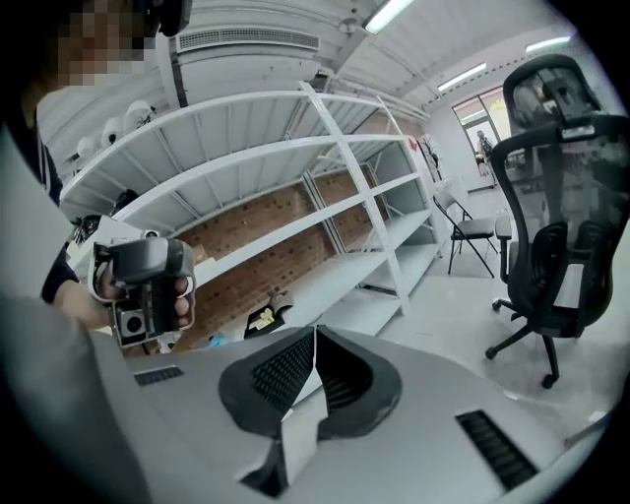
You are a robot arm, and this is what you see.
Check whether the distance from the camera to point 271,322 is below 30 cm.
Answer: No.
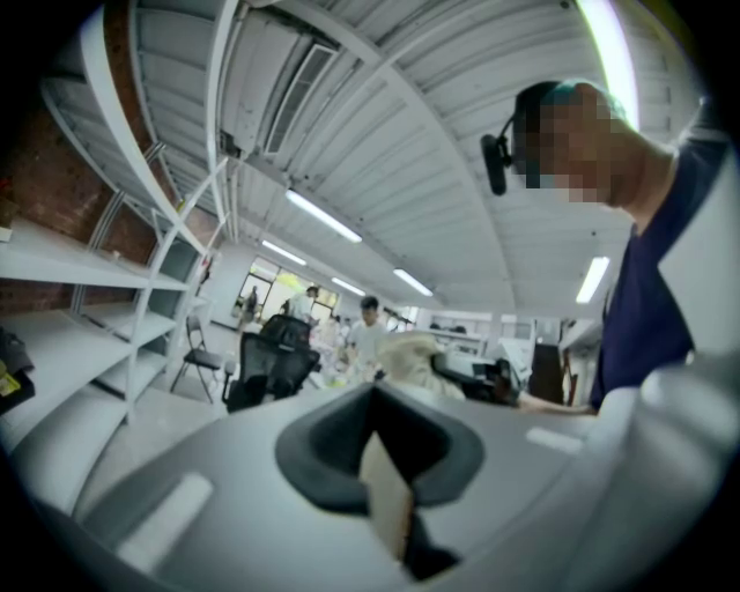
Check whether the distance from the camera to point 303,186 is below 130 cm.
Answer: No.
